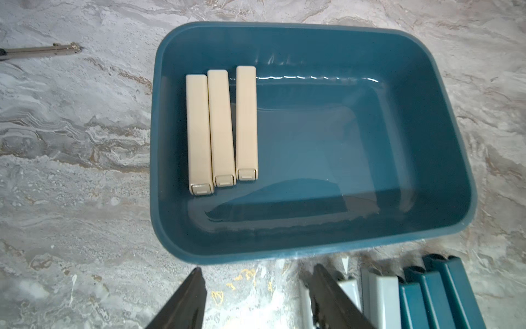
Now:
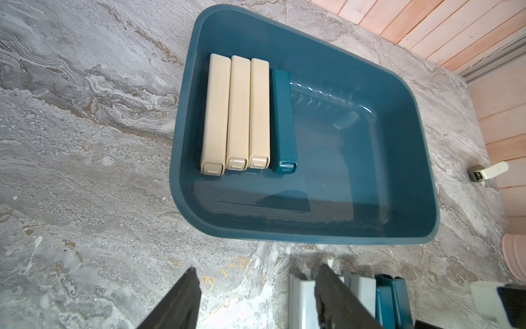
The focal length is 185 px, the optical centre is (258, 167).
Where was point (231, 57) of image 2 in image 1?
[206, 72]
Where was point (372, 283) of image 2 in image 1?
[393, 282]
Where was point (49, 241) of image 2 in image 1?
[82, 278]
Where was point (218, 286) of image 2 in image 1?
[228, 299]
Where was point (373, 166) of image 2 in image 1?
[388, 145]
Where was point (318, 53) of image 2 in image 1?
[295, 38]
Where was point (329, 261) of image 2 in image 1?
[343, 260]
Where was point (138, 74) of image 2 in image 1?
[127, 115]
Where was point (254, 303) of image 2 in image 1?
[265, 312]
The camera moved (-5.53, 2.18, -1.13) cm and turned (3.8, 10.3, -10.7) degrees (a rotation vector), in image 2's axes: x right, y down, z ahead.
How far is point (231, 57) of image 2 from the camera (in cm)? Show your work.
In image 1: (206, 72)
Lens distortion: small, but non-square pixels can throw off triangulation
Depth by eye ≈ 25.0 cm
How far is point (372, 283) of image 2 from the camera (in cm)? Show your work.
In image 1: (393, 282)
Lens distortion: small, but non-square pixels can throw off triangulation
Depth by eye ≈ 23.0 cm
